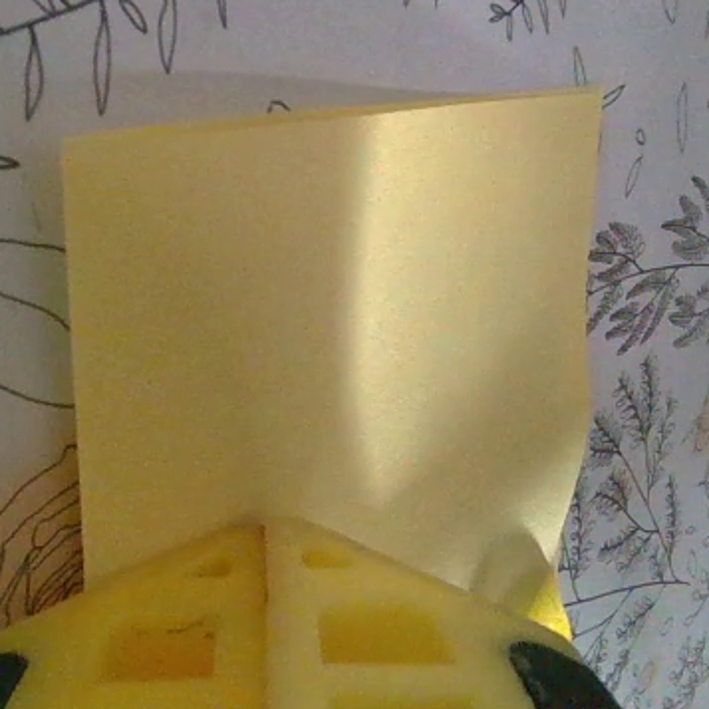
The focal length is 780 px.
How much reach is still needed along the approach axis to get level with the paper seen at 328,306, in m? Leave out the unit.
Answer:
0.011
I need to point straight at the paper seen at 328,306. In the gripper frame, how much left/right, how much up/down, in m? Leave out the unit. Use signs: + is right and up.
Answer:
[0.007, 0.029]
